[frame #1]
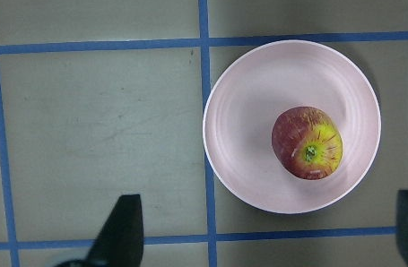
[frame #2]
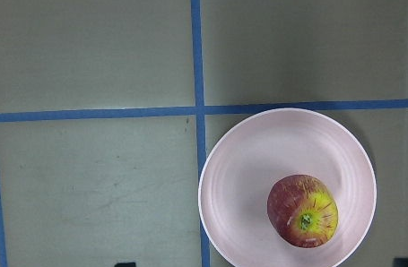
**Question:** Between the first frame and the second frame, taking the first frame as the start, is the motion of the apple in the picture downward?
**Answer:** Yes.

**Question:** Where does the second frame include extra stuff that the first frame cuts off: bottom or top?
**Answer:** Top.

